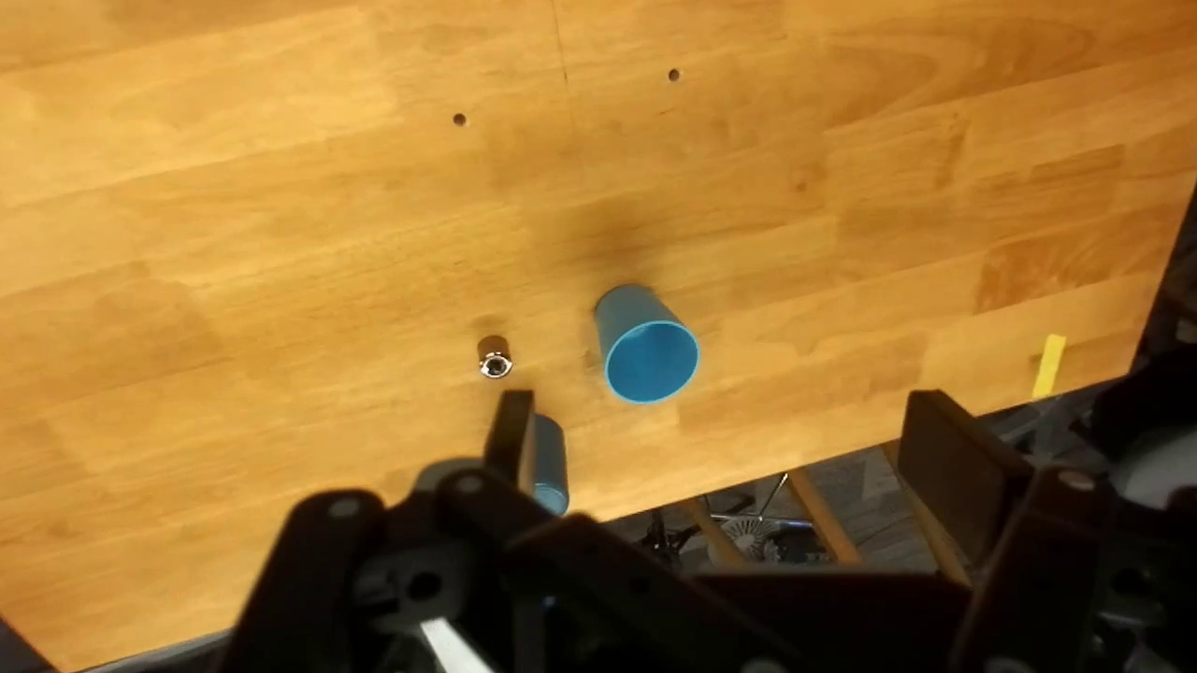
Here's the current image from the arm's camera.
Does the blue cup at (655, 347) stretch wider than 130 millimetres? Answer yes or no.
no

